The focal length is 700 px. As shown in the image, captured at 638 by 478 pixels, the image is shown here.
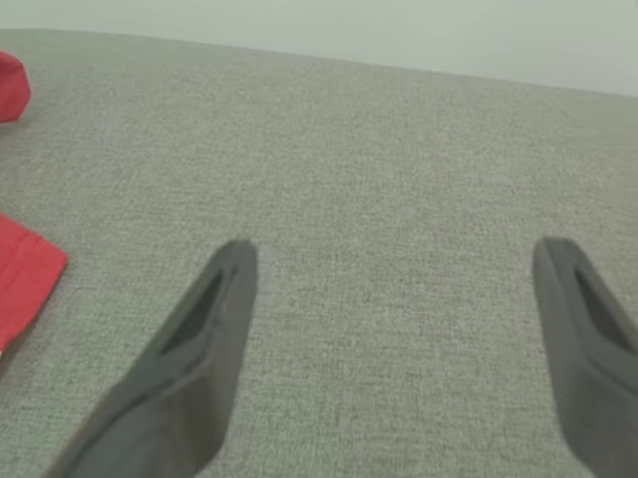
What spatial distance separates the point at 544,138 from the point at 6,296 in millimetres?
284

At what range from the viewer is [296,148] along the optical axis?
354mm

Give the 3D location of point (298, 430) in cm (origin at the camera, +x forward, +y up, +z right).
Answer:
(21.9, -6.0, -0.6)

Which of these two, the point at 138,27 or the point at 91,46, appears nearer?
the point at 91,46

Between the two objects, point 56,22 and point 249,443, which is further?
point 56,22

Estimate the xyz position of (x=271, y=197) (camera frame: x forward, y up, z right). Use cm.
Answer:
(31.3, 1.9, -2.0)

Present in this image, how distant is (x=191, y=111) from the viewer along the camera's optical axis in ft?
1.26

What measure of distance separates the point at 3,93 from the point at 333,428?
0.24 meters

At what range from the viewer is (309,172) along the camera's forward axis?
332mm

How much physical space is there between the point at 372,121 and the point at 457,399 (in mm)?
202

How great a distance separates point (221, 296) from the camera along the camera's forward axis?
0.10 m

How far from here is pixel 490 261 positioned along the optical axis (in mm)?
282

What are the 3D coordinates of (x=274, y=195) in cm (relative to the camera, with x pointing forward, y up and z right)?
(31.5, 2.0, -1.9)

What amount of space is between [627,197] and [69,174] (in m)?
0.27

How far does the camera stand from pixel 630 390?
73mm

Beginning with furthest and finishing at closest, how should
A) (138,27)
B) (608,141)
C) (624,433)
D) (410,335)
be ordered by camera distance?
1. (138,27)
2. (608,141)
3. (410,335)
4. (624,433)

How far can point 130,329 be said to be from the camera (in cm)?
24.8

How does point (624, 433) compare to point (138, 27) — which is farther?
point (138, 27)

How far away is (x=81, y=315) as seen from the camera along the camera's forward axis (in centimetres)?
25.4

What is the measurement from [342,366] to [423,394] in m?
0.03

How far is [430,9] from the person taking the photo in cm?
64.0

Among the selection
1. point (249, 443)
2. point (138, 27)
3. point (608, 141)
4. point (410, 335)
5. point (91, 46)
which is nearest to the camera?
point (249, 443)
